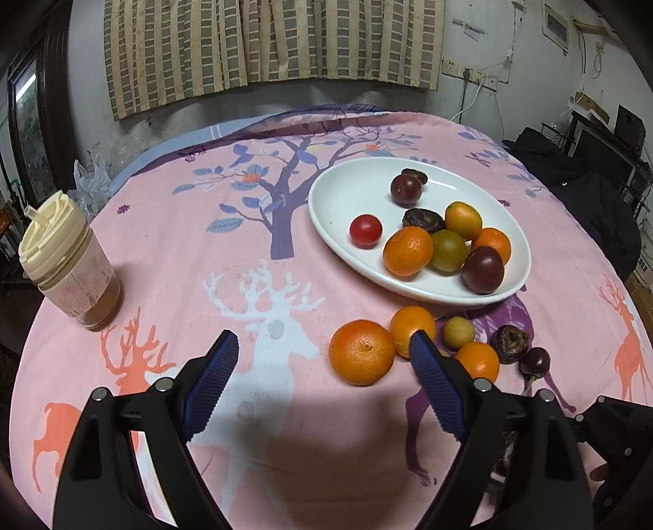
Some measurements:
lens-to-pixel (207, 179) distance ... 35 centimetres
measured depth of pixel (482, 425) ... 5 centimetres
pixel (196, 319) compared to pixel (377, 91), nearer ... Pixel (196, 319)
